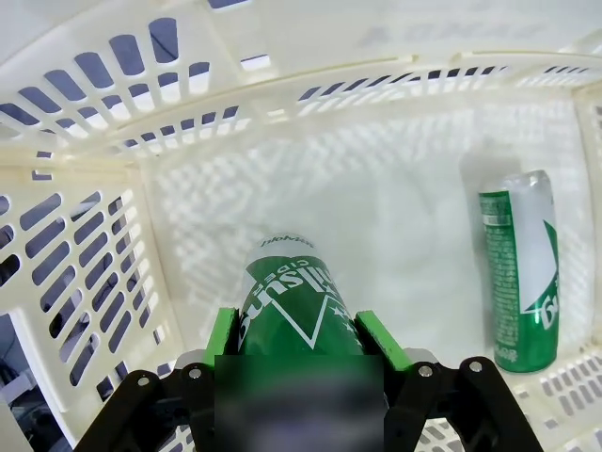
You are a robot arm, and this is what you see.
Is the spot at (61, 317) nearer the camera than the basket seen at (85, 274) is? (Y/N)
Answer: Y
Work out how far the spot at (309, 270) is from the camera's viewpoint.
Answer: 15.3 centimeters
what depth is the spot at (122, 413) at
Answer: 7.7 centimeters
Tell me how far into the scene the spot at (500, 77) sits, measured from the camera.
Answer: 17.0 centimeters
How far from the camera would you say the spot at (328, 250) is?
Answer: 22.4 centimeters
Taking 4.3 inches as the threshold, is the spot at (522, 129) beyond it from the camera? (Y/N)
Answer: Y
